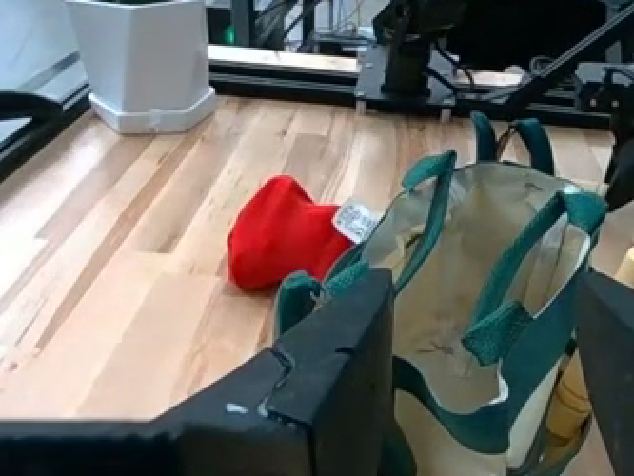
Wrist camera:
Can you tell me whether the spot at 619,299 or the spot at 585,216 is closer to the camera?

spot at 619,299

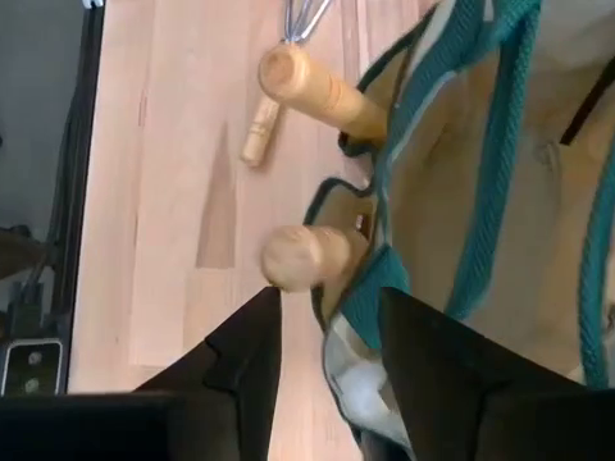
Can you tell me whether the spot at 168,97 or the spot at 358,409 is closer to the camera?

spot at 358,409

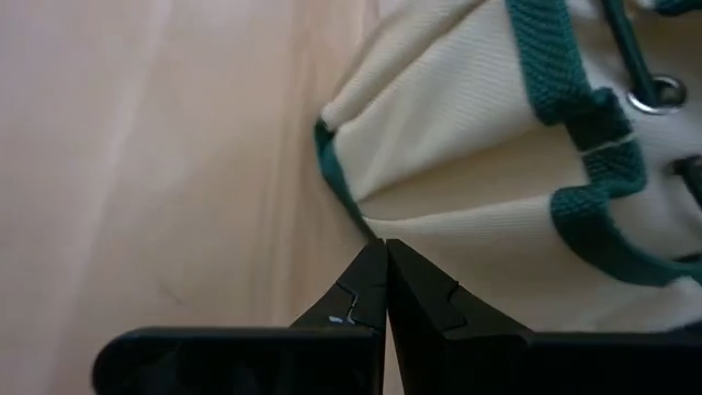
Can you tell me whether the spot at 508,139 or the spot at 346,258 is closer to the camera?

spot at 508,139

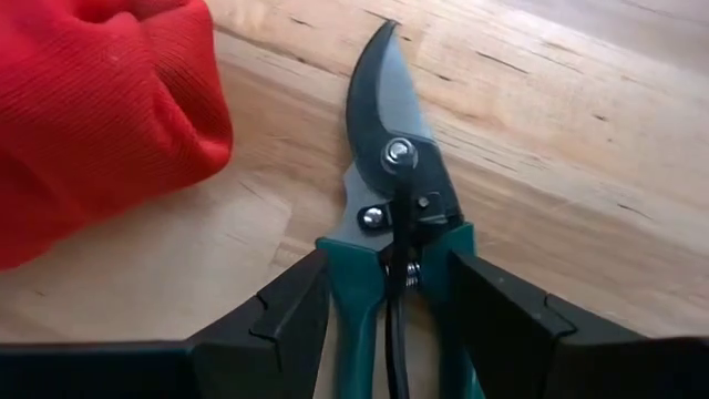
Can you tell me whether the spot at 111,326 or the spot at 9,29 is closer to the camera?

spot at 9,29

